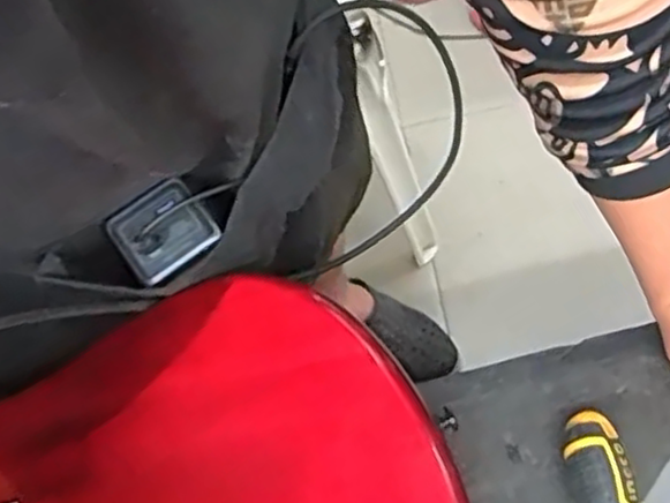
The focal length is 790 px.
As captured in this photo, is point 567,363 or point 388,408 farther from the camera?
point 567,363

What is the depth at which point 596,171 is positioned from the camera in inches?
15.17

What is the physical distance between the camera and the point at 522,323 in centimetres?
133.1

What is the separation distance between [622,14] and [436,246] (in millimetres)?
1073

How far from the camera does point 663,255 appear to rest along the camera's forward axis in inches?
16.51

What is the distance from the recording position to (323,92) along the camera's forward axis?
498 mm

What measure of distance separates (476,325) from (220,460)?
0.96 m

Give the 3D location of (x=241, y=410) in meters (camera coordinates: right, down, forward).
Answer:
(-0.044, 0.081, 0.443)

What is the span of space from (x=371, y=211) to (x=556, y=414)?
31.72 inches

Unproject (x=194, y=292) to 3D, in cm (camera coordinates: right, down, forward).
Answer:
(-8.1, 2.4, 52.3)

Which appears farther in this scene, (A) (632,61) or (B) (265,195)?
(B) (265,195)

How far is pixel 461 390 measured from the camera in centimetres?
48.8

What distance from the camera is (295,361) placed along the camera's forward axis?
0.45 metres

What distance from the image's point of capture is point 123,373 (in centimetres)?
50.4

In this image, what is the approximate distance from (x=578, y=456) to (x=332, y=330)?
0.15m

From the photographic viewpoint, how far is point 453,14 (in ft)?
5.43

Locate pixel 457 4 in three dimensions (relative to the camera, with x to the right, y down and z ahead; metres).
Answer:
(0.260, -0.530, 1.649)

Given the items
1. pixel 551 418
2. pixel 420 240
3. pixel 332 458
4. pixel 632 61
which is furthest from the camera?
pixel 420 240

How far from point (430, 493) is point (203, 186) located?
0.710ft

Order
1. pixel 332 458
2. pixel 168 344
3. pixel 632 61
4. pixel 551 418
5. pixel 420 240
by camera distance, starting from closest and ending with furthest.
pixel 632 61 → pixel 332 458 → pixel 551 418 → pixel 168 344 → pixel 420 240

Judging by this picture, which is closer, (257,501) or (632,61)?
(632,61)

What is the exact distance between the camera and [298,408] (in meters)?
0.43

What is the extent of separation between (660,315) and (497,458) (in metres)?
0.13
